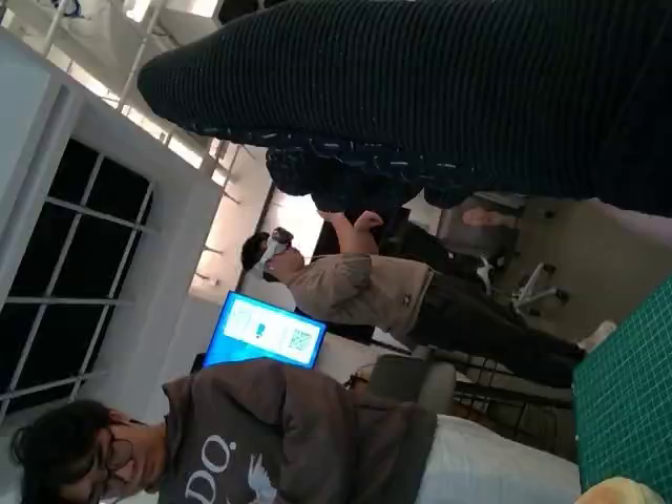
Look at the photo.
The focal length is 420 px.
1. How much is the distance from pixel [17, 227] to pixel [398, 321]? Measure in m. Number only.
1.61
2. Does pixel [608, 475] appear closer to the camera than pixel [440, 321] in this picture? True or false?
True.
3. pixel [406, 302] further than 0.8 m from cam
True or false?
True.
